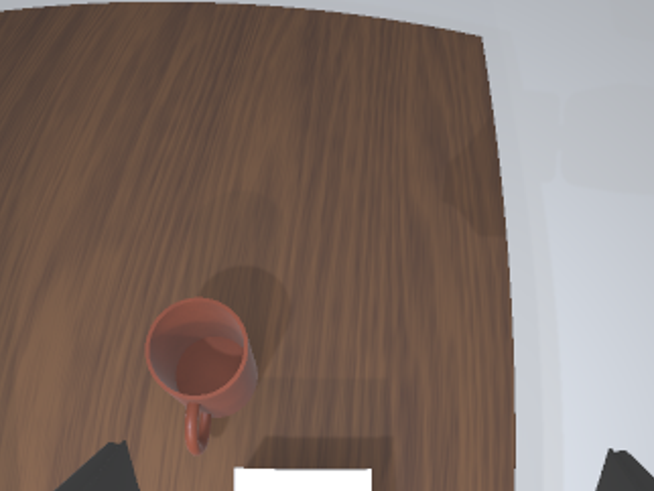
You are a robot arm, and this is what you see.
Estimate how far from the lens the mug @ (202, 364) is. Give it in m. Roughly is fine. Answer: 0.42 m
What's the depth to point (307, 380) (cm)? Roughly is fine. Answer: 42 cm
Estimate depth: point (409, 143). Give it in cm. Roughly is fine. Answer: 56 cm
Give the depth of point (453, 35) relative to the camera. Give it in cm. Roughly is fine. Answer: 67 cm
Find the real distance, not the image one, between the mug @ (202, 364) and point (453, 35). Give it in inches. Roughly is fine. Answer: 22 in
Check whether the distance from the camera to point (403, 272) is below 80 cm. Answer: yep
